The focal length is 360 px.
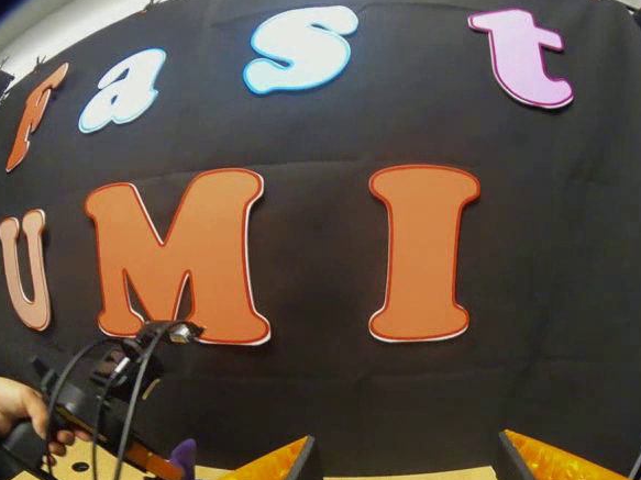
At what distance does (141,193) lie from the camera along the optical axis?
1.741 feet

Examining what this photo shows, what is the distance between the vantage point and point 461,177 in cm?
48.7

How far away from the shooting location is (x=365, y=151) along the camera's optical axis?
1.634 ft

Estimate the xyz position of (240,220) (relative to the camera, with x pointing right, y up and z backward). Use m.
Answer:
(-0.118, 0.035, -0.508)

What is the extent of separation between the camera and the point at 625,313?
456mm

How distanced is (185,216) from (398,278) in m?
0.340

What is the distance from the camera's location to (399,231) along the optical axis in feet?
1.630

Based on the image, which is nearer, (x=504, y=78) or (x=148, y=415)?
(x=504, y=78)

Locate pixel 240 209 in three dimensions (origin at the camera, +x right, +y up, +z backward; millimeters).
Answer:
(-118, 53, -507)

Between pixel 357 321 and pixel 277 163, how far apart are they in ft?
0.960

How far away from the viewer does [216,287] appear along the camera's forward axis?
51.8 centimetres

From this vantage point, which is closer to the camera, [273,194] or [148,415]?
[273,194]

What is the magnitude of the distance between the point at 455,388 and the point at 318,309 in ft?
0.940

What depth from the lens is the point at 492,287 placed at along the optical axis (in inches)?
19.45

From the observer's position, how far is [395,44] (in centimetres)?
50.0

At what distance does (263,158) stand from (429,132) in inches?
9.75

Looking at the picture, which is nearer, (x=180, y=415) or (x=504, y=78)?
(x=504, y=78)

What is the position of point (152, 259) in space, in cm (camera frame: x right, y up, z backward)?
(-27.3, -2.5, -52.4)

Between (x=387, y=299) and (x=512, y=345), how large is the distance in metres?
0.240

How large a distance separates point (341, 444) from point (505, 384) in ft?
1.101

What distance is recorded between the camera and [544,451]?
84 millimetres
